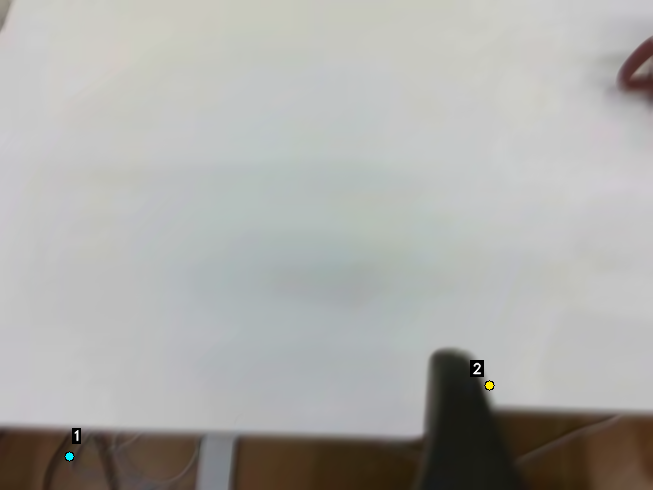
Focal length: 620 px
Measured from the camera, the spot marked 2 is 47 cm away.
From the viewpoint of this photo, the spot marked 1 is 135 cm away.
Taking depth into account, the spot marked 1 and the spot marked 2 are 116 cm apart.
